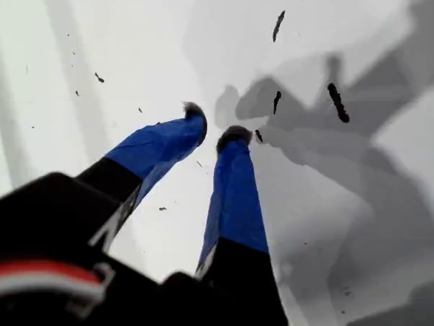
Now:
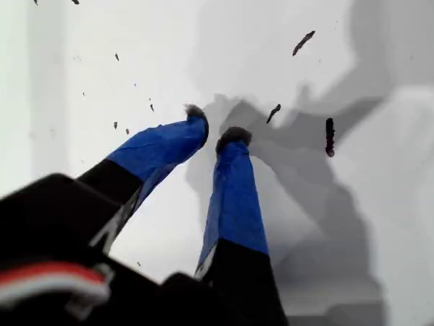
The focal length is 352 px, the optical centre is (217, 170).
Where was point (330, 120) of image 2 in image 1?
[331, 85]
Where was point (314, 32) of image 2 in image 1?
[284, 12]
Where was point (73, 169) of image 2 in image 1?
[135, 221]
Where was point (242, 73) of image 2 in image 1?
[239, 77]
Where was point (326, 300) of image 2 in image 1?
[404, 285]
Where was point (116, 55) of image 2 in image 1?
[140, 106]
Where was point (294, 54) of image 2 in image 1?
[274, 39]
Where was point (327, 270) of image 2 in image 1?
[390, 248]
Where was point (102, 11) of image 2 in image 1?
[121, 75]
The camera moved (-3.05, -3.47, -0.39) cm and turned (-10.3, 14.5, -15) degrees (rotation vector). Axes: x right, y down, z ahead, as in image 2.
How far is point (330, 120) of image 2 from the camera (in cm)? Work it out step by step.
In image 1: (331, 85)
Lens distortion: small
Corrected for the turn = (331, 85) rotated by (10.3, -14.5, 15) degrees = (268, 43)
Disparity in y = 43 - 120 = -77 px
Pixels from centre = 43 - 170 = -127 px
Depth = (focal length * move down - pixels from centre * move ahead) / disparity = (352 * (-3.47) - (-127) * (-0.39)) / (-77) = (-1221.44 - 49.53) / (-77) = -1270.97 / (-77) = 16.5 cm
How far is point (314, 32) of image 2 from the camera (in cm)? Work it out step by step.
In image 1: (284, 12)
Lens distortion: small
Corrected for the turn = (284, 12) rotated by (10.3, -14.5, 15) degrees = (247, -51)
Disparity in y = -51 - 32 = -83 px
Pixels from centre = -51 - 170 = -221 px
Depth = (focal length * move down - pixels from centre * move ahead) / disparity = (352 * (-3.47) - (-221) * (-0.39)) / (-83) = (-1221.44 - 86.19) / (-83) = -1307.63 / (-83) = 15.8 cm
